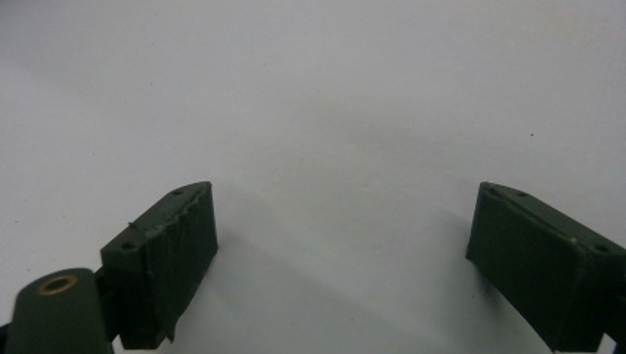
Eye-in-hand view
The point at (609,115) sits 6 in from the camera.
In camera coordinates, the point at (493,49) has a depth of 6 in.
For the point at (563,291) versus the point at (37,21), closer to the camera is the point at (563,291).
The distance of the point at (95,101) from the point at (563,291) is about 8 in.
